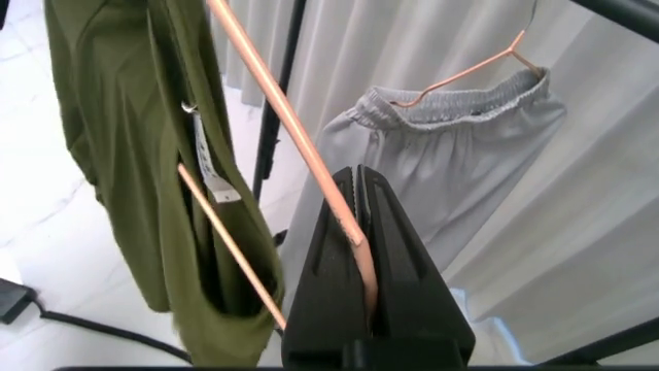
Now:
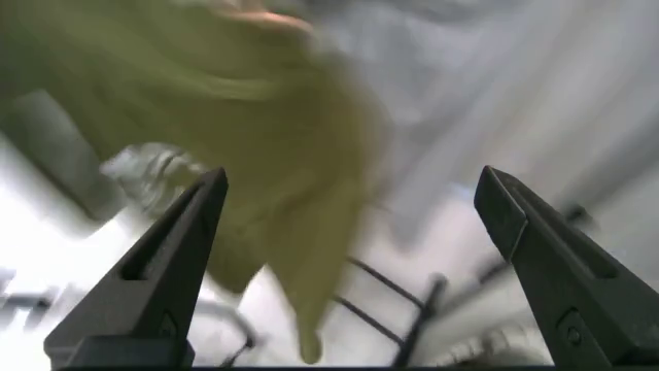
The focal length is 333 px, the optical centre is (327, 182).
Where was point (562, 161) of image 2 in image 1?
[559, 286]
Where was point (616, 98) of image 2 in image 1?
[616, 241]
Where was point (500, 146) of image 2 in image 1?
[501, 258]
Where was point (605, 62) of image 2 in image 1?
[610, 207]
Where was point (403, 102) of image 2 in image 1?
[435, 211]
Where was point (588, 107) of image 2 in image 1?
[590, 243]
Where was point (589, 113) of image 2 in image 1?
[590, 249]
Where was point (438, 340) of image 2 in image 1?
out of view
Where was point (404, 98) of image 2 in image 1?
[437, 207]
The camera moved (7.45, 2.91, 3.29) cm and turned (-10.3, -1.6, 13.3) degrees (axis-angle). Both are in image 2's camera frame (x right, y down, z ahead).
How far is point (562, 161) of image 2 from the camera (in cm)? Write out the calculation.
Same point in image 1: (559, 286)
Lens distortion: small
With the camera's turn undone = (559, 286) rotated by (10.3, 1.6, -13.3) degrees = (578, 169)
Shift in x = 578 − 562 = 16 px
Pixels from centre = 578 − 327 = 251 px
Depth = (focal length × move right − pixels from centre × move ahead) ÷ shift = (333 × 7.45 − 251 × 3.29) ÷ 16 = (2480.85 − 825.79) ÷ 16 = 1655.06 ÷ 16 = 103.4 cm
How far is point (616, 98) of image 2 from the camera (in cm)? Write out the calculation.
Same point in image 1: (616, 241)
Lens distortion: too large to triangulate
Depth by eye ≈ 82.4 cm
